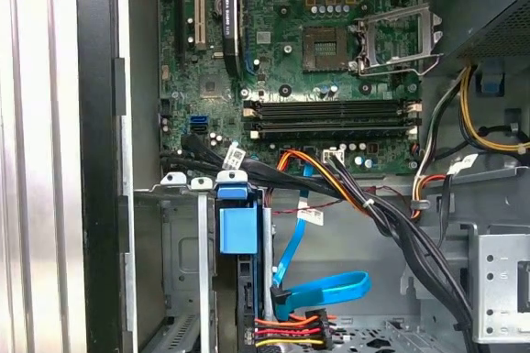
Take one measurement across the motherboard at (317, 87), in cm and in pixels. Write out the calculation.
Real size ≈ 24.3 cm
Opposite edges: (160, 87), (419, 87)
Apparent size = 419 − 160 = 259 px
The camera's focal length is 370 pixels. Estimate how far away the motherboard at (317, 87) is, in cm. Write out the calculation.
Depth = focal length × real size ÷ apparent size = 370 × 24.3 ÷ 259 = 34.7 cm
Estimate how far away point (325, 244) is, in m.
0.364
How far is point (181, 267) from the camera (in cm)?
37.0
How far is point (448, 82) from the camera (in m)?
0.342
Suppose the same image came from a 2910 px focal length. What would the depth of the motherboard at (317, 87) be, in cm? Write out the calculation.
Depth = focal length × real size ÷ apparent size = 2910 × 24.3 ÷ 259 = 273.0 cm
